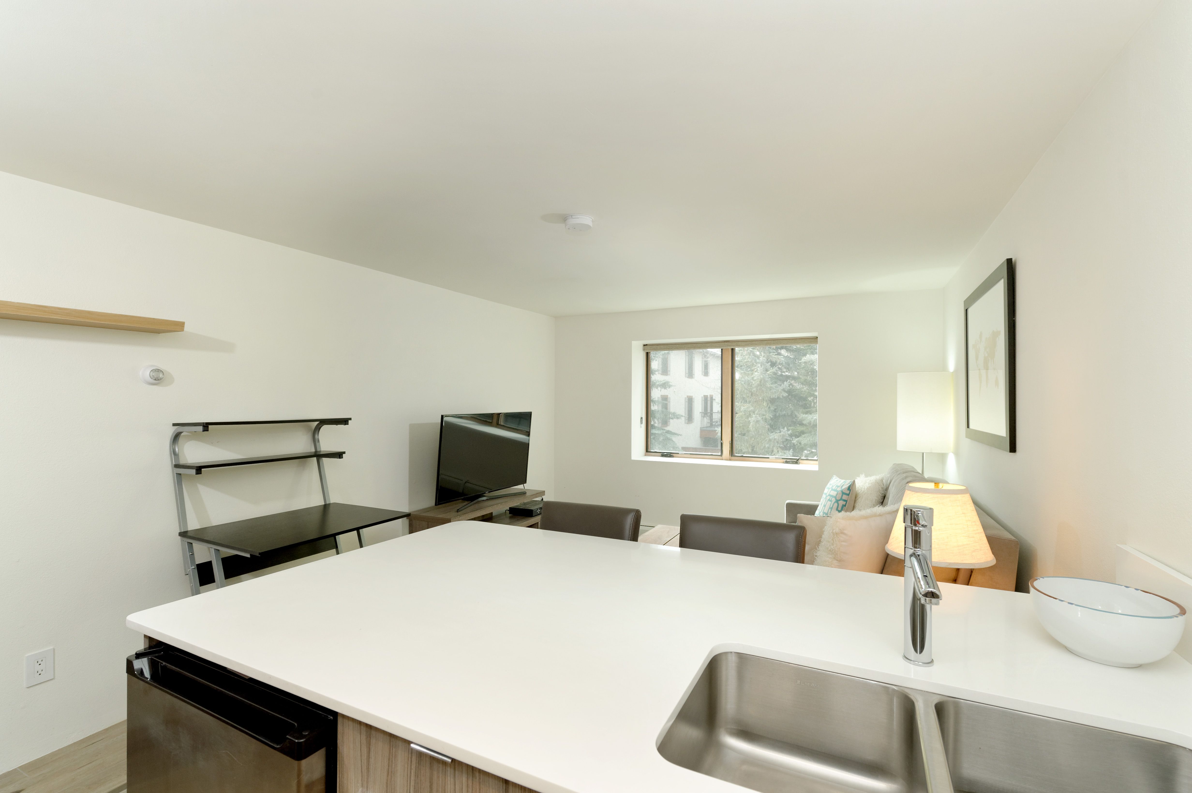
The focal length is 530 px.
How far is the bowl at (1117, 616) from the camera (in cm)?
95.5
